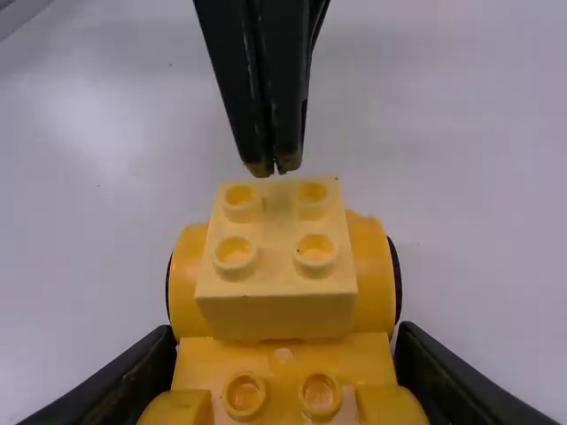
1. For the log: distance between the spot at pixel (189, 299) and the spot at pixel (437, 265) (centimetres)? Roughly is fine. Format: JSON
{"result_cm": 8}
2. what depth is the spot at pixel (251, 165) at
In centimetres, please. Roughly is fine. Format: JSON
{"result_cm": 7}
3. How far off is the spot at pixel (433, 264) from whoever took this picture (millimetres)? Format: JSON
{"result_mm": 117}
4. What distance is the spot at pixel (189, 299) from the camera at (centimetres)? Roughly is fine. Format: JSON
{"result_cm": 9}
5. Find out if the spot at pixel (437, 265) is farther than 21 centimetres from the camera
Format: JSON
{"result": false}
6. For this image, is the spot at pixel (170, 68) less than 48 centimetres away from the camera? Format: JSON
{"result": true}
